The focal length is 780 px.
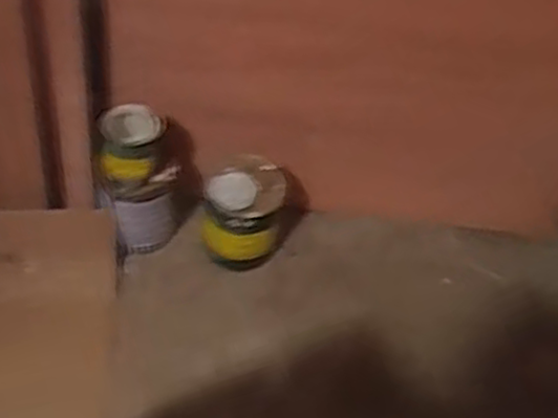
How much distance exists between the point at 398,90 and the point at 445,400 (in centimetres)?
65.3

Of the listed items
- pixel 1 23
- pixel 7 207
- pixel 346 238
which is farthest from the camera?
pixel 346 238

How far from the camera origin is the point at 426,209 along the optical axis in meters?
1.819

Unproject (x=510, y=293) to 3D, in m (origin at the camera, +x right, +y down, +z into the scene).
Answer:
(0.501, 0.185, 1.722)

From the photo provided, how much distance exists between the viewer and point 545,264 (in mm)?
1765

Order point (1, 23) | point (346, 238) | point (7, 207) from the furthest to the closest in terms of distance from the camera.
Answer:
point (346, 238)
point (7, 207)
point (1, 23)

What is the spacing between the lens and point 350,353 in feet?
5.280

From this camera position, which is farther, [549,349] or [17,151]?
[549,349]

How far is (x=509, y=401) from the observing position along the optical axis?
5.239 feet

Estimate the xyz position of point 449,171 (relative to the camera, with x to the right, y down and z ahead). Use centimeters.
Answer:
(38.1, -8.4, 177.6)

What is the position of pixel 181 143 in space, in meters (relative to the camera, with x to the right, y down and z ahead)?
(-0.189, -0.128, 1.507)

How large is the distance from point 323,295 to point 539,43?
2.207ft

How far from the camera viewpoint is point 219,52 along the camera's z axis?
1635mm

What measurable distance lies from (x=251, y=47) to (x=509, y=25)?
0.518m

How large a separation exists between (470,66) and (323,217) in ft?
1.462

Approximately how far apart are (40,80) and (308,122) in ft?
1.919

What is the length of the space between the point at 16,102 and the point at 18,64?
7.8 centimetres

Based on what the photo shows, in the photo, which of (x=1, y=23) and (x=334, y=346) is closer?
(x=1, y=23)

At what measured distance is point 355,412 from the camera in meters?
1.540

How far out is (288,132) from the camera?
175.2 cm

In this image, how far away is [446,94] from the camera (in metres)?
1.681

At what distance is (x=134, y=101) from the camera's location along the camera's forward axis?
5.052ft
